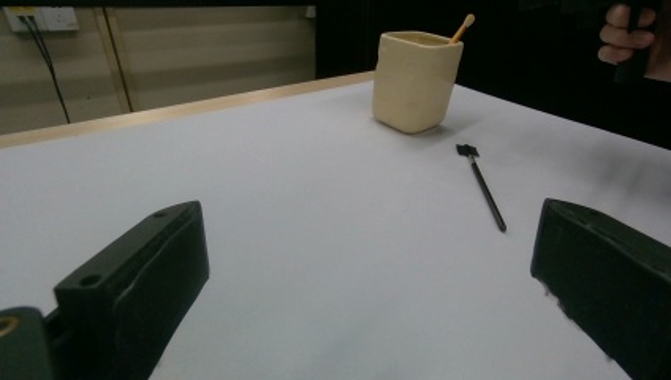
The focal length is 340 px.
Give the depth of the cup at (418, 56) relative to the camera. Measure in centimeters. 38.6 cm
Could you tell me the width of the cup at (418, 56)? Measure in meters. 0.099 m
